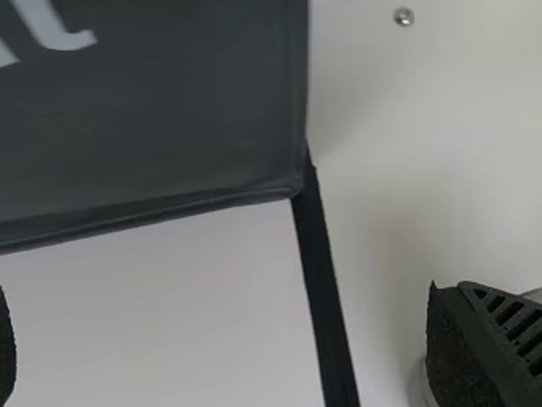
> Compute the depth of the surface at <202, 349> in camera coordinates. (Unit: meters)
0.350 m.
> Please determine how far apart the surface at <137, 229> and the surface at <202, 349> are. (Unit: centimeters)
8.4 cm.
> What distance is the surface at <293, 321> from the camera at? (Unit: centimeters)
35.6 cm.
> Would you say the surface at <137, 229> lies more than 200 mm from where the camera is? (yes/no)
Yes.
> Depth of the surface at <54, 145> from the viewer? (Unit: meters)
0.260 m.
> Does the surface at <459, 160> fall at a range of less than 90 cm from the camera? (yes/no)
Yes.
